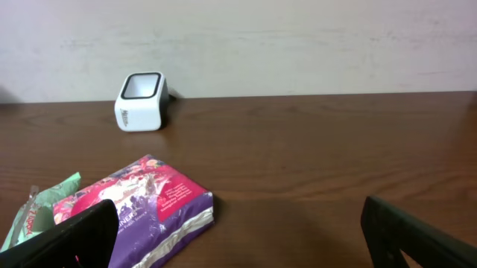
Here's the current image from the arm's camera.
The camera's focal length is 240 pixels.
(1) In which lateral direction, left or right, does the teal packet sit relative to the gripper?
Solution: left
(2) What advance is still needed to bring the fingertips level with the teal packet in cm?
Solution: 11.4 cm
